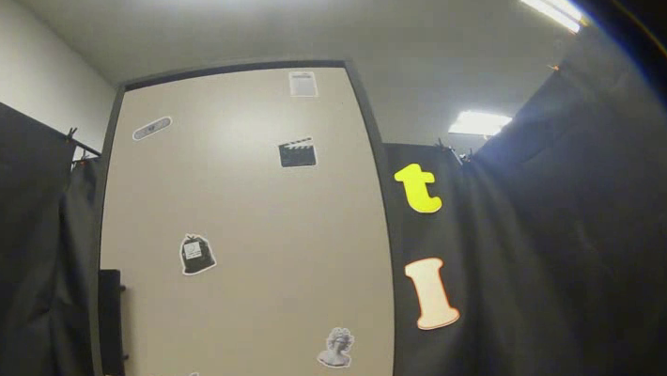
Q1. Who is nearer to the camera, pixel (x=179, y=270) or pixel (x=418, y=302)?
A1. Pixel (x=179, y=270) is closer.

Q2. Camera distance of pixel (x=477, y=222)? Measure in centimetres.
A2. Pixel (x=477, y=222) sits about 98.4 cm away.

Q3. Tell me how far into the scene pixel (x=86, y=298) sits, measured from the camera. Measure in centimetres.
A3. The camera is 83.0 cm from pixel (x=86, y=298).

Q4. What's the distance from my viewpoint to pixel (x=190, y=276)? Measure in centimetres.
A4. That's 32.4 cm.

Q5. Compute the depth of pixel (x=30, y=249) in camera coordinates. Measure in centimetres.
A5. Depth: 74.8 cm.

Q6. Please report the distance between the lens and pixel (x=493, y=269). Measure in centimetres.
A6. 85.0 cm.

Q7. Estimate, in the real 3D scene, the distance from pixel (x=86, y=298) to pixel (x=493, y=269). Measure in centimetres.
A7. About 154.7 cm.

Q8. What's the straight distance from pixel (x=30, y=249) over to pixel (x=190, y=276)? Measure in centimetres.
A8. Somewhere around 115.4 cm.

